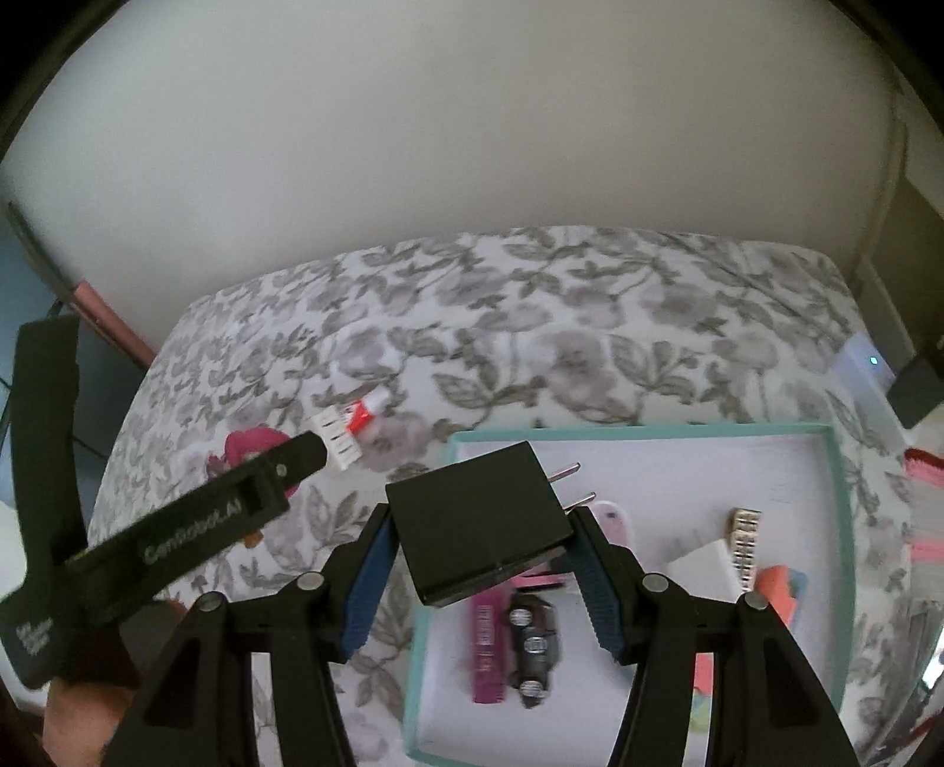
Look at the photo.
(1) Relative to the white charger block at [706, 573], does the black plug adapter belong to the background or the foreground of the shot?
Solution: the foreground
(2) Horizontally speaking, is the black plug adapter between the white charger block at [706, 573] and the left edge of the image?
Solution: yes
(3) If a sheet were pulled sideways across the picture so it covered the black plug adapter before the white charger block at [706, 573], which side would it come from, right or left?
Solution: left
